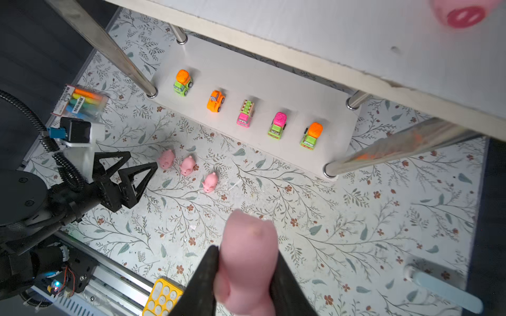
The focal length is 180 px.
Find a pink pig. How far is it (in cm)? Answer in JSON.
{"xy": [166, 159], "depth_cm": 45.2}
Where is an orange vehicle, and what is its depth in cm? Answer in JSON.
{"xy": [217, 99], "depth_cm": 40.3}
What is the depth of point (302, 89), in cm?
42.2
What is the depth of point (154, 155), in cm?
48.2
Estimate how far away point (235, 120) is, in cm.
41.7
